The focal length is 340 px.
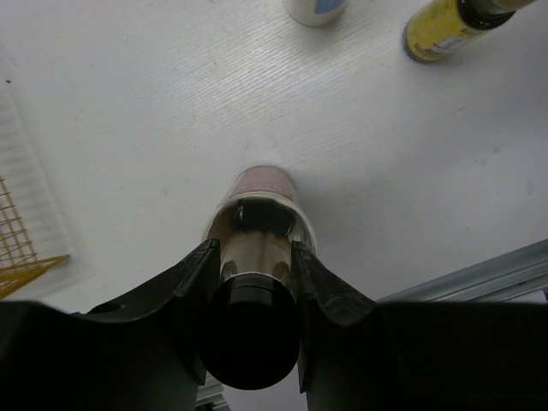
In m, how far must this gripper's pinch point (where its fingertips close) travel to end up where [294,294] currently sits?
0.04

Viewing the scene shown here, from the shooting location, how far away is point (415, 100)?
314mm

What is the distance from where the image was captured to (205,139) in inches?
13.39

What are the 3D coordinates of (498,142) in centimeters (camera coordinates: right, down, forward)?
(22.0, -6.3, 31.7)

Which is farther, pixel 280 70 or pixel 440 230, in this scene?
pixel 440 230

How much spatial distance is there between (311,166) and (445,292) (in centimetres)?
20.0

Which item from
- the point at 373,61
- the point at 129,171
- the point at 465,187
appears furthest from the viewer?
the point at 129,171

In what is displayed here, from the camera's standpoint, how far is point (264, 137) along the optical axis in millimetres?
335

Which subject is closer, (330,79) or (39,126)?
(330,79)

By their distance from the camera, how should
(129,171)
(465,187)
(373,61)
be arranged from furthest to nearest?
(129,171)
(465,187)
(373,61)

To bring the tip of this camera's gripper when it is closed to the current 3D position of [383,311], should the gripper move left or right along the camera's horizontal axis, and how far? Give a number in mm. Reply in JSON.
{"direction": "right", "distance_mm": 19}

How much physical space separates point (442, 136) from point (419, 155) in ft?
0.09

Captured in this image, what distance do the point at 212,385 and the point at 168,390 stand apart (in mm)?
388

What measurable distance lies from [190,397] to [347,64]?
0.30m

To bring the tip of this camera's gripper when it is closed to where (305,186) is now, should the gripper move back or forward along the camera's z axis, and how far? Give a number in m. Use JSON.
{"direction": "forward", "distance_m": 0.194}

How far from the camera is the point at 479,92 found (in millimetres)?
308

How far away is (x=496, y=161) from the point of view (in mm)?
322

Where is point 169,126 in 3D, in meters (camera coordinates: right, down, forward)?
(-0.099, -0.083, 0.339)

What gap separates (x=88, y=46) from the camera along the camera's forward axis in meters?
0.33

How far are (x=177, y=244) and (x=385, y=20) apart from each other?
0.30 metres

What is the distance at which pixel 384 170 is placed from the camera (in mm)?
333

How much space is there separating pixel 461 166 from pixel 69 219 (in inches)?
16.48

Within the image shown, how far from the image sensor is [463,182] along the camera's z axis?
0.33 m

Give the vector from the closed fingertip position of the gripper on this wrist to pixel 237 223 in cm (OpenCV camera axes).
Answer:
(-1.1, -0.9, 3.2)

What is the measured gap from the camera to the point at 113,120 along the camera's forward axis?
1.125 ft

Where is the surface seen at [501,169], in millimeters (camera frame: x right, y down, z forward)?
(227, -38, 324)

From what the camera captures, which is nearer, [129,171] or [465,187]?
[465,187]
